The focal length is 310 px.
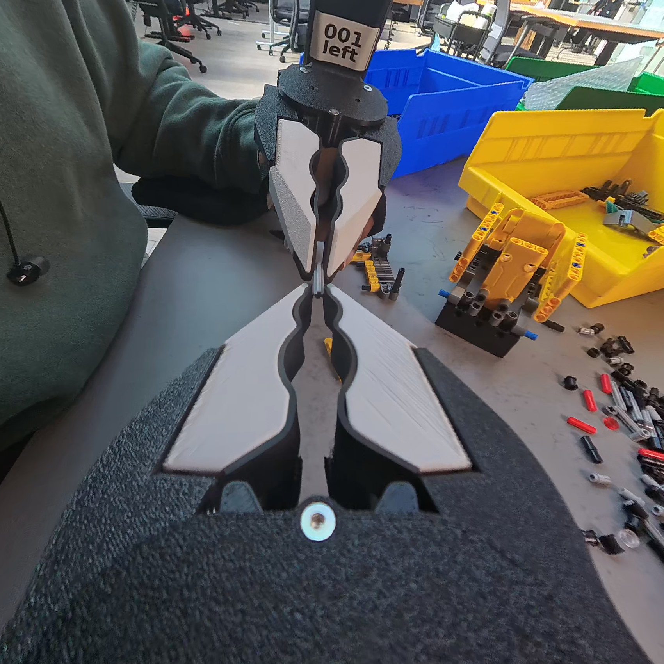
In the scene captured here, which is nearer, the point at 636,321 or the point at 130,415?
the point at 130,415

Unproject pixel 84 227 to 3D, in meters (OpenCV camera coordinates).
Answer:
(-0.169, -0.071, 0.206)

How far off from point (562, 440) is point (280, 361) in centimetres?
21.3

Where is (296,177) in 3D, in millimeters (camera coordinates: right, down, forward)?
(-19, -82, 162)

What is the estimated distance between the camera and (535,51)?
3.050 m

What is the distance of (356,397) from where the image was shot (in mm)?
80

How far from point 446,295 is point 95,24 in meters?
0.352

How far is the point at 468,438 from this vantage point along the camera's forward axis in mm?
71

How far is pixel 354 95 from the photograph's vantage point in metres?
0.198

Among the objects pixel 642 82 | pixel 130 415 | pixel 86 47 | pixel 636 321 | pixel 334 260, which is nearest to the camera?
pixel 334 260

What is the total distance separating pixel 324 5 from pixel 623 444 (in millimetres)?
325

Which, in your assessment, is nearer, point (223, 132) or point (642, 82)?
point (223, 132)

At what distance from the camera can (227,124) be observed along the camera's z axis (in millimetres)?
285

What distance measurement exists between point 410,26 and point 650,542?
6449 millimetres

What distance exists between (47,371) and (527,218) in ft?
1.124

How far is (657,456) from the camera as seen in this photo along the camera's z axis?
0.685 feet

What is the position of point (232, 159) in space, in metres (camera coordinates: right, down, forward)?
(-0.097, -0.168, 0.295)

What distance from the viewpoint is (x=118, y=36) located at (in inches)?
10.02

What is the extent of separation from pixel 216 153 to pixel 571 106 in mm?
545

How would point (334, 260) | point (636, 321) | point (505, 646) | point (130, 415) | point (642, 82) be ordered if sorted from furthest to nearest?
point (642, 82), point (636, 321), point (130, 415), point (334, 260), point (505, 646)

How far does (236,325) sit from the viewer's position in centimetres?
24.0

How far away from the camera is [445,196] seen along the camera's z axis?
16.42 inches

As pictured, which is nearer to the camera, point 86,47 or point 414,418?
point 414,418
